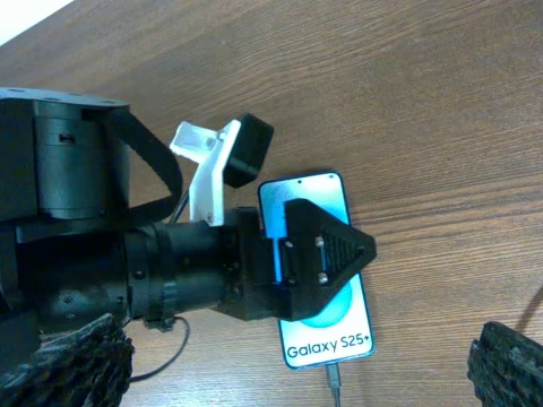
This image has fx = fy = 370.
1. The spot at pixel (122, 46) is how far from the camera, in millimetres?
I'd estimate 499mm.
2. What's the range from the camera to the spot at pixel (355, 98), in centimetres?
It's about 33.4cm away.
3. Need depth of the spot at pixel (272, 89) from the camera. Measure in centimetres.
The spot at pixel (272, 89) sits about 37.9cm away.
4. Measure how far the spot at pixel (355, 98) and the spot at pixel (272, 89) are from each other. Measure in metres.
I get 0.092m.
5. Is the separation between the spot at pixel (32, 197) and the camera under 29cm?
yes
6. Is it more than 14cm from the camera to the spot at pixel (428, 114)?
yes
